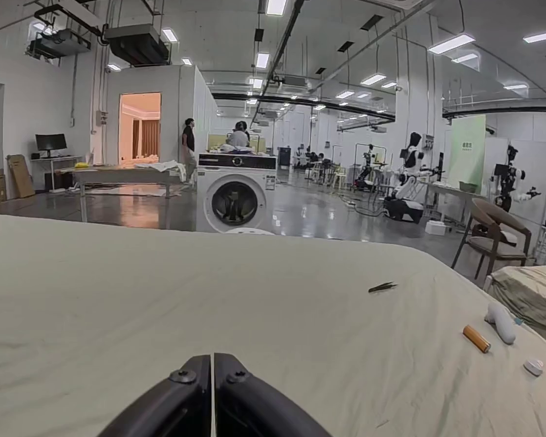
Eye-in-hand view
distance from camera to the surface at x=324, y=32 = 25 ft
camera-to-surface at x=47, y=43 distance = 12 ft
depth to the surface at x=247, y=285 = 2 ft
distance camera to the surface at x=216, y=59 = 24 ft
